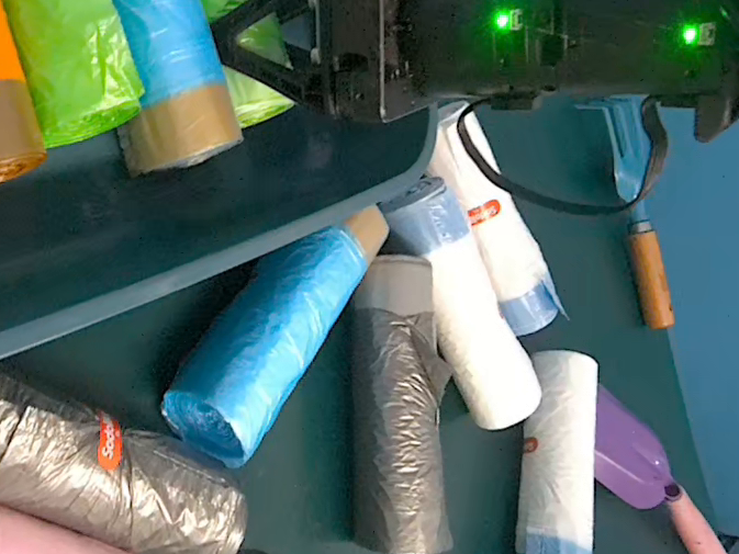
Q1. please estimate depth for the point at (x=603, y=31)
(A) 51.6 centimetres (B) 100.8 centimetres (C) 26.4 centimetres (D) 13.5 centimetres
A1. C

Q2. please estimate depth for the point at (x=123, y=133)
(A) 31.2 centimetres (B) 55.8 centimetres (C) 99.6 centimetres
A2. A

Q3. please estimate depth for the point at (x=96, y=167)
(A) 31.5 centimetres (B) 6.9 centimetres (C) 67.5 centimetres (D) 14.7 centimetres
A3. A

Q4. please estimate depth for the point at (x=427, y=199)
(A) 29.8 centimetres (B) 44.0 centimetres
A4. B

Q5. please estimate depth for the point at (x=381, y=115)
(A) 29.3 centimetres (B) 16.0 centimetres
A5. A

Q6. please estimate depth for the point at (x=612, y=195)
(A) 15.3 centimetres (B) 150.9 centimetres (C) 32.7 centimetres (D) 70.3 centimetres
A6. D

